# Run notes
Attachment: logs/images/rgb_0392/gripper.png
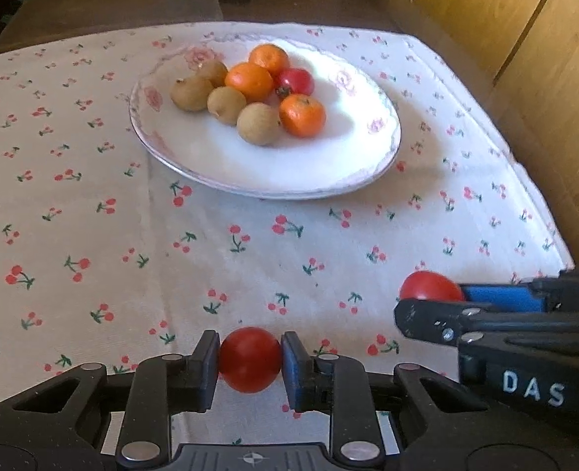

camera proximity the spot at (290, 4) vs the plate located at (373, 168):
The plate located at (373, 168).
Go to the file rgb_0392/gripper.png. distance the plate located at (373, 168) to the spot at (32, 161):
230 millimeters.
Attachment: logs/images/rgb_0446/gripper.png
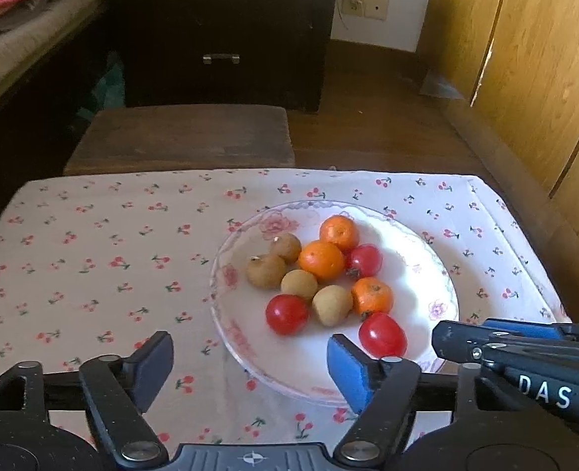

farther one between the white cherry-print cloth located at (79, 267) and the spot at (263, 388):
The white cherry-print cloth located at (79, 267).
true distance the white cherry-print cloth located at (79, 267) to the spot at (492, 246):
406 millimeters.
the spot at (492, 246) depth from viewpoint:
356 millimeters.
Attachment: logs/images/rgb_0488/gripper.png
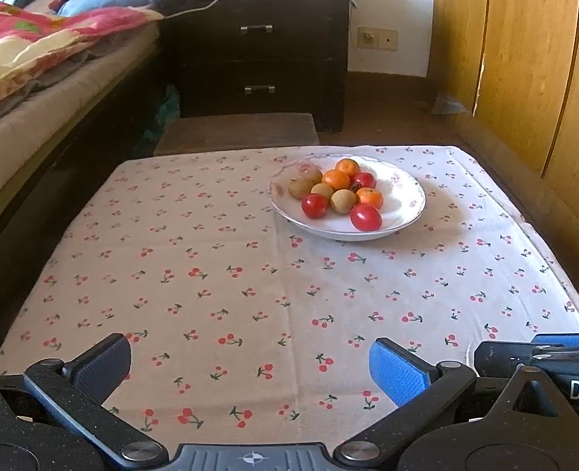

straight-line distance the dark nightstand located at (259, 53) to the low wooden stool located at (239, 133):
550 millimeters.
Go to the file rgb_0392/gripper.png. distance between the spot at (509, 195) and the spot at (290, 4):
949 millimeters.
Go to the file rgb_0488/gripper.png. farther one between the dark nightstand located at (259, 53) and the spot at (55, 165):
The dark nightstand located at (259, 53).
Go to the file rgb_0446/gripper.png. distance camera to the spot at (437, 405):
86 millimeters.
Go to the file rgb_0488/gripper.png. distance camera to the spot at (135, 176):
525 millimeters.
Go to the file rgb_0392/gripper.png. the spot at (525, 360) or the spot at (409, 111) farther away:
The spot at (409, 111).
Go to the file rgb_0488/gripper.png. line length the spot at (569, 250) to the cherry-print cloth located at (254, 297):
834 millimeters.
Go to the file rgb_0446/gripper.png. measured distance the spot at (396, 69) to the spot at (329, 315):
1325 millimeters.
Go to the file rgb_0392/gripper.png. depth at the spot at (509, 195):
285 millimeters.
